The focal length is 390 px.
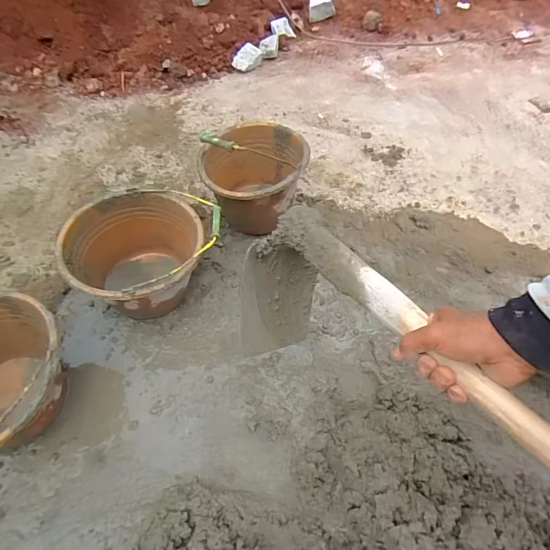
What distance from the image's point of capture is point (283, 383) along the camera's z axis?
31.23 inches

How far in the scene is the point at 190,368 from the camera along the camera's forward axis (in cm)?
81.1

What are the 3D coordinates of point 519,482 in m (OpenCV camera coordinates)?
(0.418, 0.355, 0.665)

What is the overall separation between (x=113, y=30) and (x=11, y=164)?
69.8 cm

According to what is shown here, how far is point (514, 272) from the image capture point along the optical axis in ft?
3.208

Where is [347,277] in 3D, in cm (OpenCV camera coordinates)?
(9.3, 0.4, 49.6)

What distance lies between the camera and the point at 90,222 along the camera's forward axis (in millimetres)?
804

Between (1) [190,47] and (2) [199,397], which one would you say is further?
(1) [190,47]

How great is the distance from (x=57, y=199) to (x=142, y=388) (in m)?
0.629

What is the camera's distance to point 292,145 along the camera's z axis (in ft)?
3.344

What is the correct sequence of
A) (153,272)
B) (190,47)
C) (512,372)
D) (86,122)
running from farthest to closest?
1. (190,47)
2. (86,122)
3. (153,272)
4. (512,372)

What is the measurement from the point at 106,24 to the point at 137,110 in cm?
43.1

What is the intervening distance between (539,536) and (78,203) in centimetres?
123.6

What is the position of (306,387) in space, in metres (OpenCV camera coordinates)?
(0.063, 0.226, 0.784)

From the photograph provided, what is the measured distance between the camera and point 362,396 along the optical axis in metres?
0.804

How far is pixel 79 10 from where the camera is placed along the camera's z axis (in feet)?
4.706

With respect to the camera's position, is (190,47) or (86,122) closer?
(86,122)

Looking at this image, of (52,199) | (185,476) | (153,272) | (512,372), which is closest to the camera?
(512,372)

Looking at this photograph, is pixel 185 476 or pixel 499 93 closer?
pixel 185 476

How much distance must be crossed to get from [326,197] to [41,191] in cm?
80.9

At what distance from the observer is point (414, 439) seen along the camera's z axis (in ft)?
2.229

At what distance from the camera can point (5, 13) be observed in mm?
1390

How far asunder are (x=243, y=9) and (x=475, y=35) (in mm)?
990
